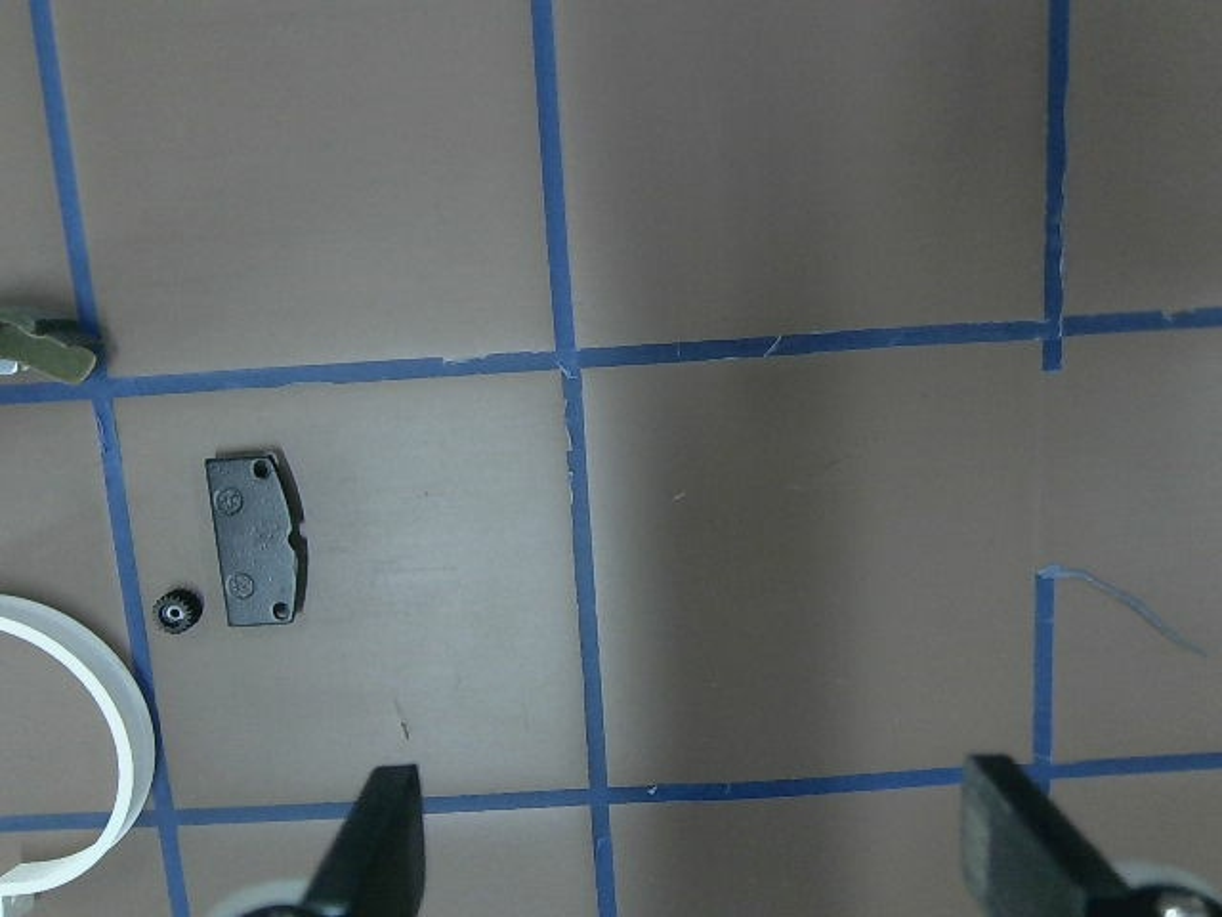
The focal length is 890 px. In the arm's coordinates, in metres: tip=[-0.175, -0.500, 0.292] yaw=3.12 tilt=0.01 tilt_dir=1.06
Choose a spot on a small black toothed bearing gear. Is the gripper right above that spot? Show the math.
Small black toothed bearing gear: pixel (180, 606)
Spot straight below the gripper: (646, 503)
Gap right in the image ~ -0.244 m
Gap up in the image ~ -0.047 m
Image right, in the arm's axes = (cos(yaw), sin(yaw)) = (cos(3.12), sin(3.12)) = (-1.000, 0.022)
Image up, in the arm's axes = (-sin(yaw), cos(yaw)) = (-0.022, -1.000)
Move = gap right * image right + gap up * image up = -0.244 * (-1.000, 0.022) + (-0.047) * (-0.022, -1.000) = (0.245, 0.042) m
Goal = tip + move = (-0.175, -0.500) + (0.245, 0.042) = (0.070, -0.458) m
Distance to move = sqrt(0.245**2 + 0.042**2) = 0.249 m
Lined up (within 0.02 m)? 0.249 >= 0.02, so no
